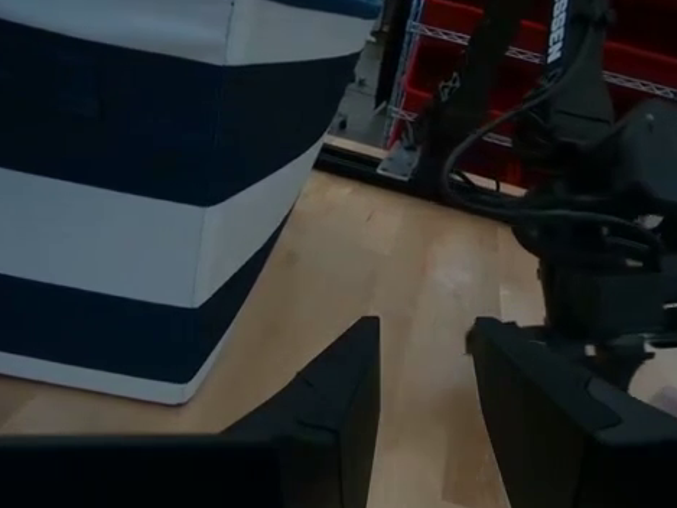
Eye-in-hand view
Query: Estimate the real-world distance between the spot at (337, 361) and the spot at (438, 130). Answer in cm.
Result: about 59.4 cm
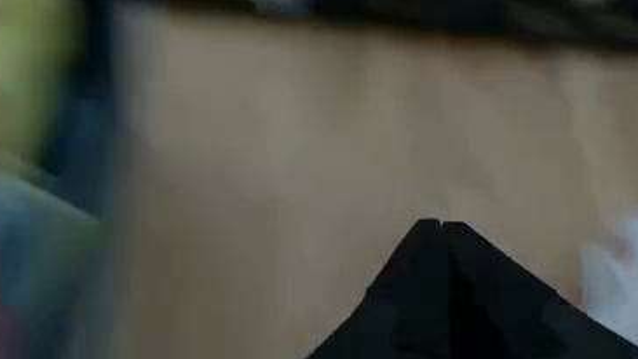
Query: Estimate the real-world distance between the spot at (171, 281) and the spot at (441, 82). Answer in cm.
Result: about 28.9 cm
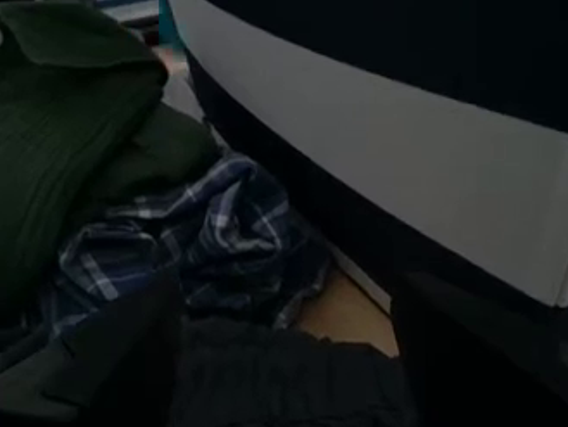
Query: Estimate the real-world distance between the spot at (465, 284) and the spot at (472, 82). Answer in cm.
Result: about 8.7 cm
